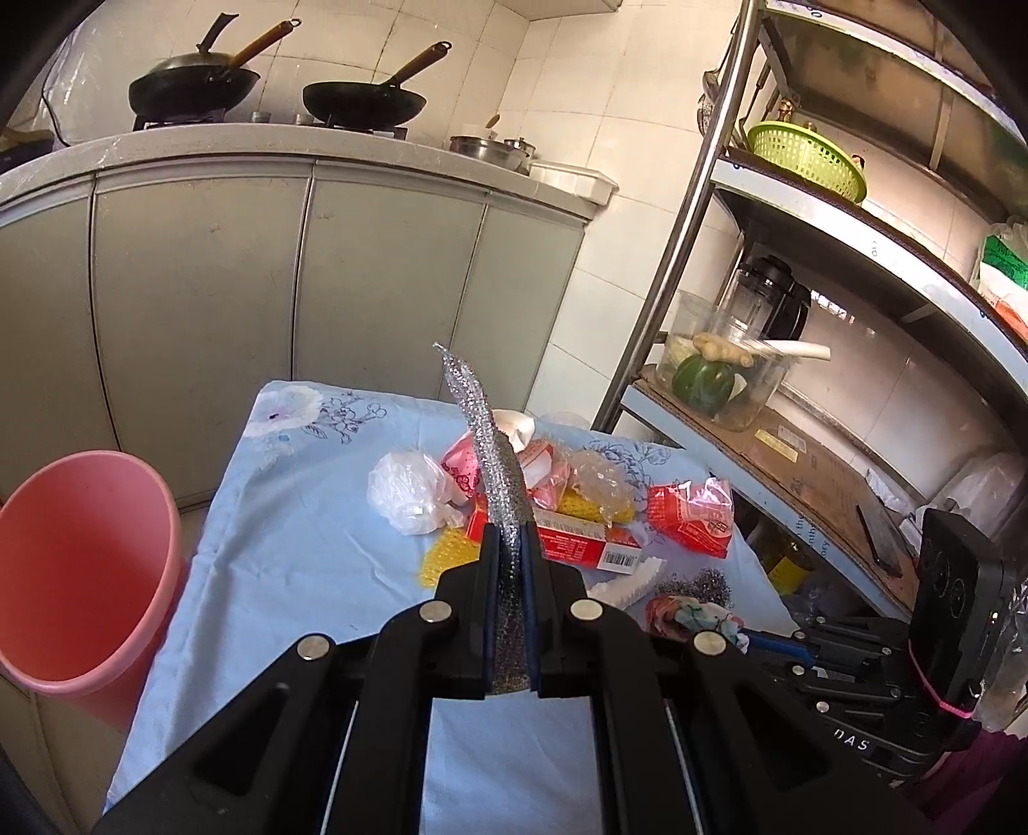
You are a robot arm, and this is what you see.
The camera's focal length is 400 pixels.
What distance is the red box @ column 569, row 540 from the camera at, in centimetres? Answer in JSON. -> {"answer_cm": 28.9}
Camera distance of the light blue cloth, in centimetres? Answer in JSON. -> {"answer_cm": 23.5}
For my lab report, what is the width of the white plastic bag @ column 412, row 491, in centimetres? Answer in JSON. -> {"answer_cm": 6.7}
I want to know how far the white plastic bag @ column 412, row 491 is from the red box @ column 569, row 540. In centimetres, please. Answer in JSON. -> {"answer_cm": 12.1}
